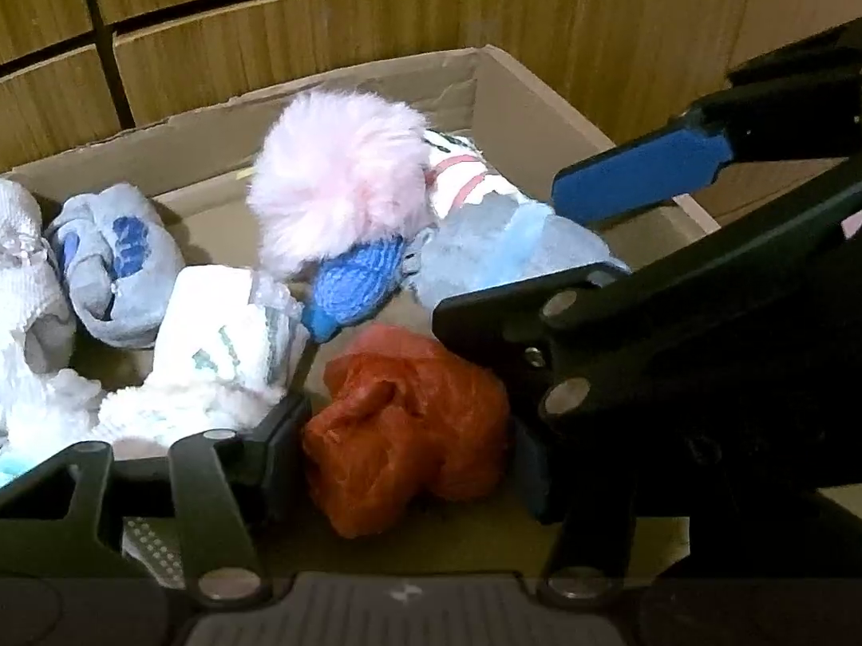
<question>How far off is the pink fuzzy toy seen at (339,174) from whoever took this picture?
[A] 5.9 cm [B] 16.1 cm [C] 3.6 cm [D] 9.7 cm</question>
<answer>B</answer>
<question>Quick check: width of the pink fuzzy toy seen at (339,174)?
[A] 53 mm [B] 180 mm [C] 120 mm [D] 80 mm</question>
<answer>A</answer>
